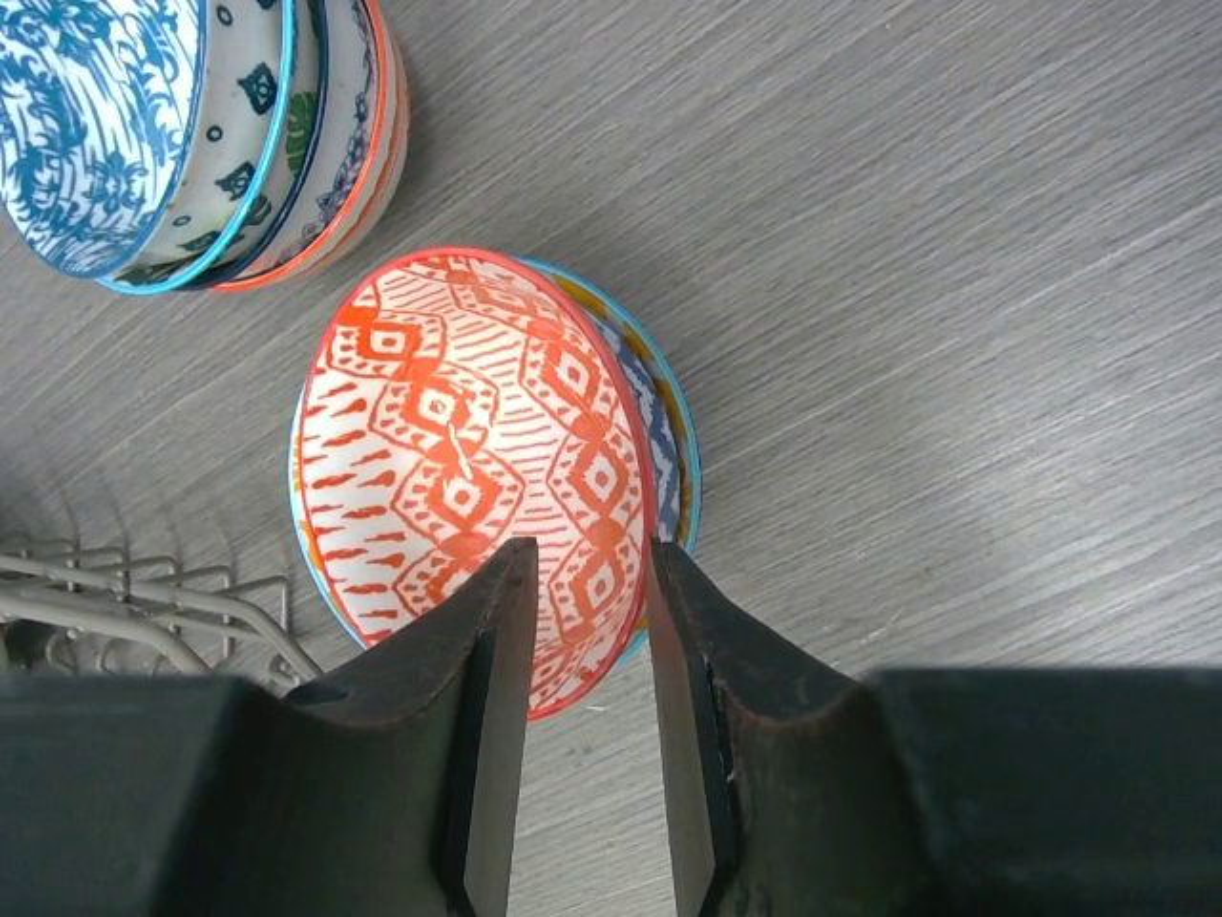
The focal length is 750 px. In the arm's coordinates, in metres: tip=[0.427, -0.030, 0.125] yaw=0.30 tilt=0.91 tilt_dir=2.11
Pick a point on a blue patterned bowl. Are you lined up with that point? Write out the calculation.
Blue patterned bowl: at (100, 75)
Spot straight below the gripper: (689, 519)
Error right in the image ~ -0.169 m
Error up in the image ~ 0.140 m
Image right, in the arm's axes = (cos(yaw), sin(yaw)) = (cos(0.30), sin(0.30)) = (0.955, 0.296)
Image up, in the arm's axes = (-sin(yaw), cos(yaw)) = (-0.296, 0.955)
Move = error right * image right + error up * image up = -0.169 * (0.955, 0.296) + 0.140 * (-0.296, 0.955) = (-0.203, 0.084) m
Goal = tip + move = (0.427, -0.030) + (-0.203, 0.084) = (0.224, 0.054) m
Length of the move = sqrt((-0.203)**2 + 0.084**2) = 0.220 m
Lined up (within 0.02 m)? 0.220 >= 0.02, so no
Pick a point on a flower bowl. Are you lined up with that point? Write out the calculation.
Flower bowl: at (468, 411)
Spot straight below the gripper: (689, 519)
Error right in the image ~ -0.056 m
Error up in the image ~ 0.035 m
Image right, in the arm's axes = (cos(yaw), sin(yaw)) = (cos(0.30), sin(0.30)) = (0.955, 0.296)
Image up, in the arm's axes = (-sin(yaw), cos(yaw)) = (-0.296, 0.955)
Move = error right * image right + error up * image up = -0.056 * (0.955, 0.296) + 0.035 * (-0.296, 0.955) = (-0.064, 0.017) m
Goal = tip + move = (0.427, -0.030) + (-0.064, 0.017) = (0.363, -0.013) m
Length of the move = sqrt((-0.064)**2 + 0.017**2) = 0.066 m
Lined up (within 0.02 m)? 0.066 >= 0.02, so no
